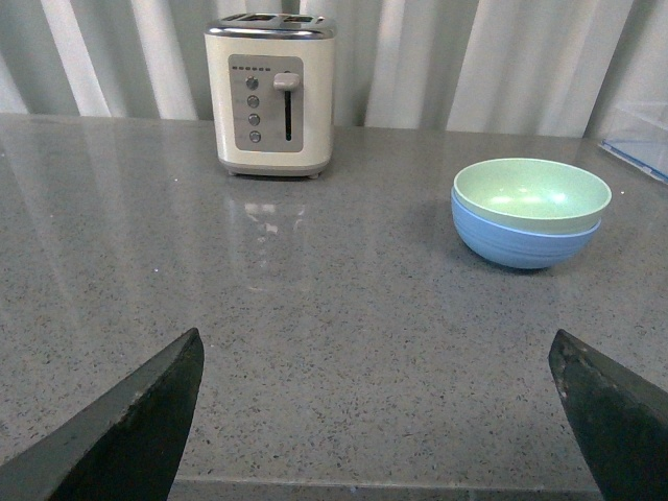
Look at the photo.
Q1. Is the blue bowl @ (506, 245) on the gripper's right or left side?
A1. right

Q2. Is the green bowl @ (534, 195) on the gripper's right or left side?
A2. right

Q3. Is the blue bowl @ (506, 245) still farther away than 0.1 m along the line the tool tip is pointing?
A3. yes

Q4. The green bowl @ (534, 195) — how far ahead of the fingertips along the approach axis?
A4. 0.334 m

